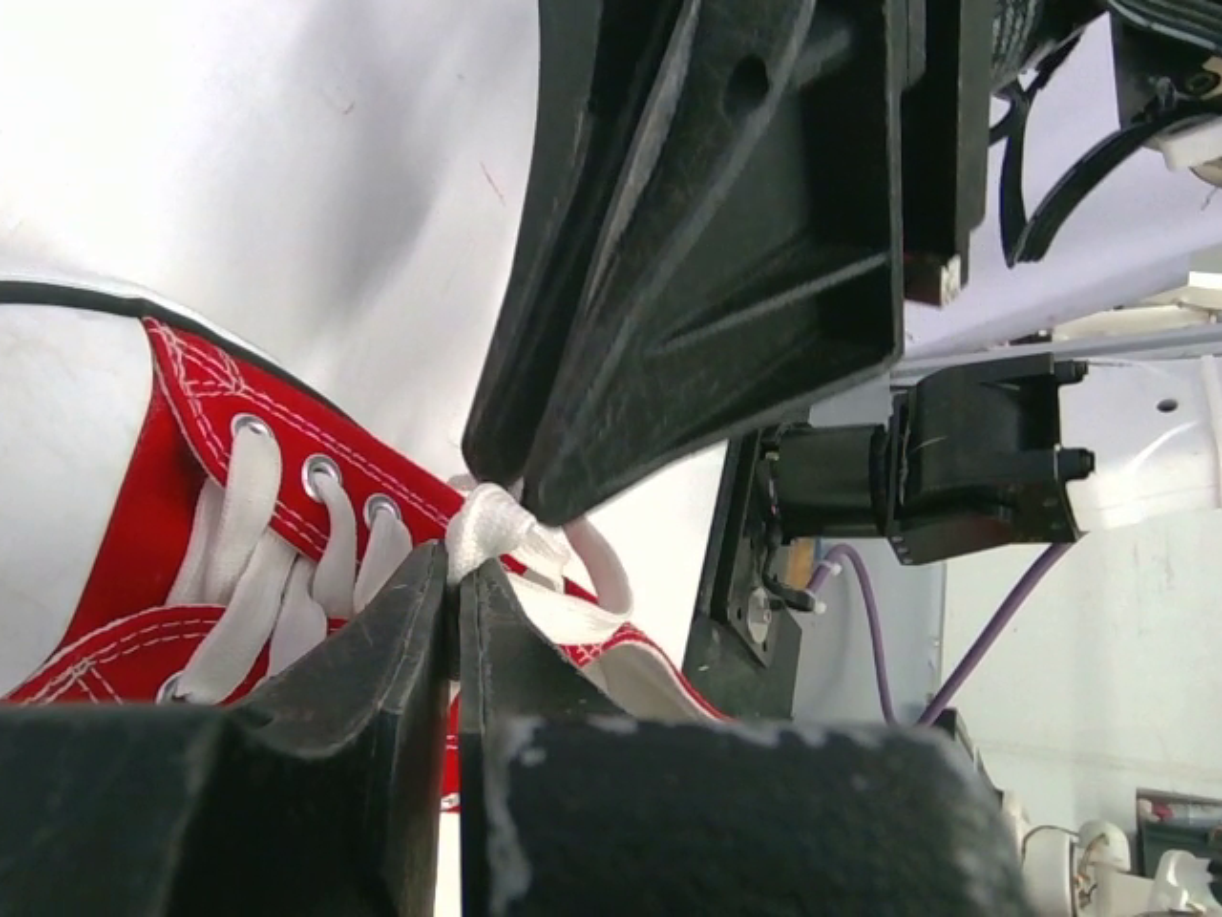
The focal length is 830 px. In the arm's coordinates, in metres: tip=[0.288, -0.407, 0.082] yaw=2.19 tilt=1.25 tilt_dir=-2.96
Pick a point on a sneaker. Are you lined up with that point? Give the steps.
Sneaker: at (23, 501)
Where the gripper would land if lowered vertically: (365, 562)
Offset right in the image ≈ -0.065 m
Offset up in the image ≈ 0.007 m
Image right, in the arm's axes = (cos(yaw), sin(yaw)) = (cos(2.19), sin(2.19)) = (-0.580, 0.814)
Image up, in the arm's axes = (-sin(yaw), cos(yaw)) = (-0.814, -0.580)
Move = offset right × image right + offset up × image up = -0.065 × (-0.580, 0.814) + 0.007 × (-0.814, -0.580) = (0.032, -0.057) m
Goal = tip + move = (0.288, -0.407) + (0.032, -0.057) = (0.320, -0.464) m
Length of the move = √(0.032² + (-0.057)²) = 0.065 m
Lined up (within 0.02 m)? 0.065 ≥ 0.02, so no
